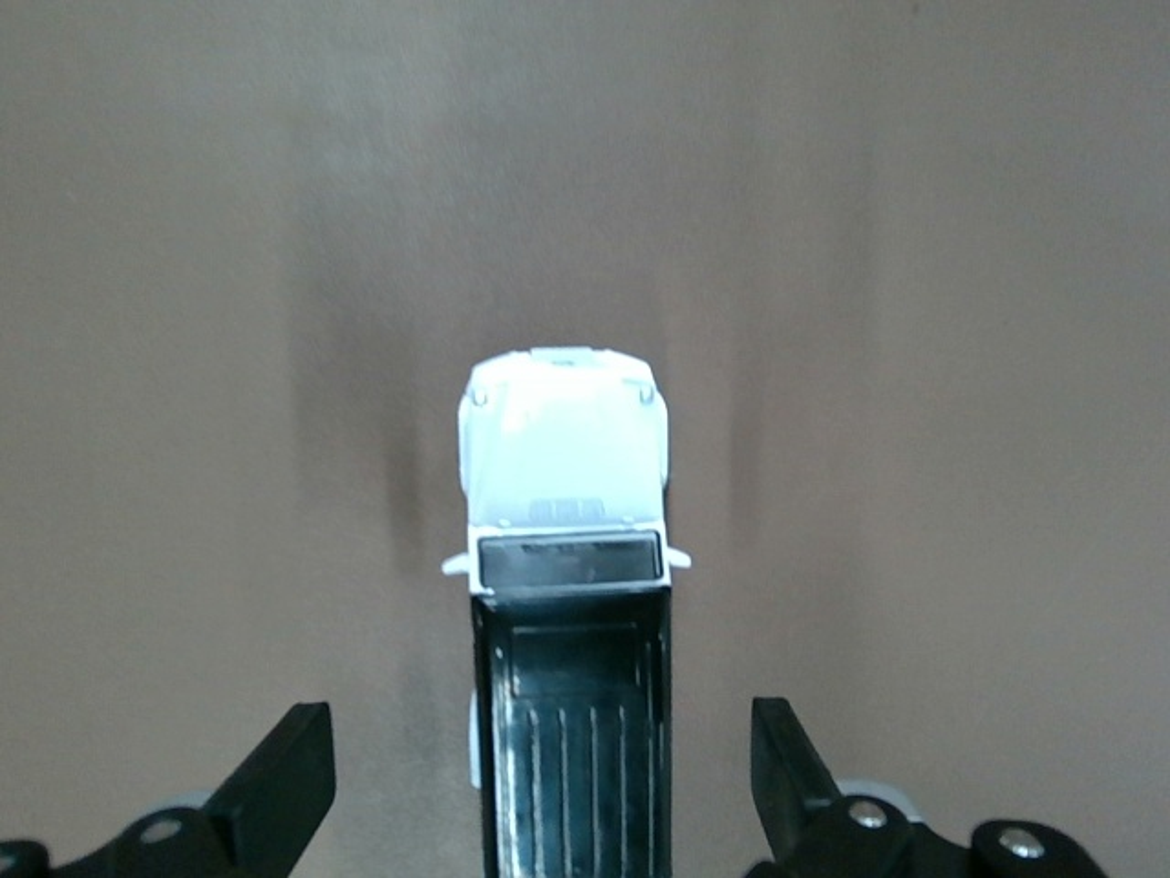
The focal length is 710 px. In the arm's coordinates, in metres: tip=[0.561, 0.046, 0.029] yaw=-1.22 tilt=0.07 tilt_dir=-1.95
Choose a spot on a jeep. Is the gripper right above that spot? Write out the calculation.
Jeep: pixel (563, 622)
Where the gripper would land: (546, 714)
Offset right in the picture: about 0.005 m
Offset up in the picture: about 0.026 m
Picture right, in the arm's axes = (cos(yaw), sin(yaw)) = (cos(-1.22), sin(-1.22)) = (0.344, -0.939)
Picture up, in the arm's axes = (-sin(yaw), cos(yaw)) = (0.939, 0.344)
Move = offset right * picture right + offset up * picture up = 0.005 * (0.344, -0.939) + 0.026 * (0.939, 0.344) = (0.026, 0.004) m
Target = tip + move = (0.561, 0.046) + (0.026, 0.004) = (0.587, 0.050) m
Distance to move = sqrt(0.026^2 + 0.004^2) = 0.026 m
Lined up (within 0.02 m)? 0.026 >= 0.02, so no
